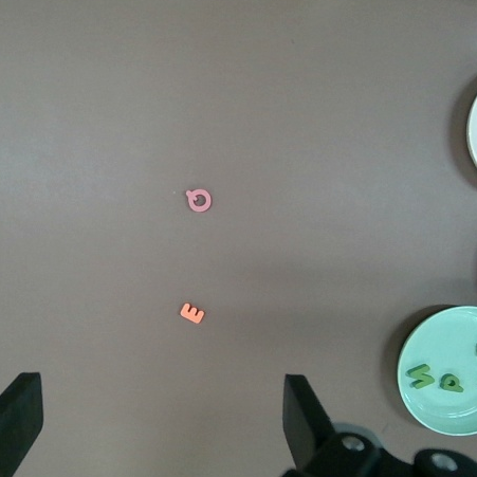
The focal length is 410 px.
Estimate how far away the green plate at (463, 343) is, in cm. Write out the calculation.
Physical span ≈ 19.6 cm
Opposite edges: (460, 307), (460, 435)
Span in the image = 435 - 307 = 128 px
Distance = focal length × physical span / span in the image = 410 × 19.6 / 128 = 62.8 cm
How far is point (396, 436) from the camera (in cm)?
63.7
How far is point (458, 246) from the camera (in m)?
0.619
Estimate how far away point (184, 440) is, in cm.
62.9
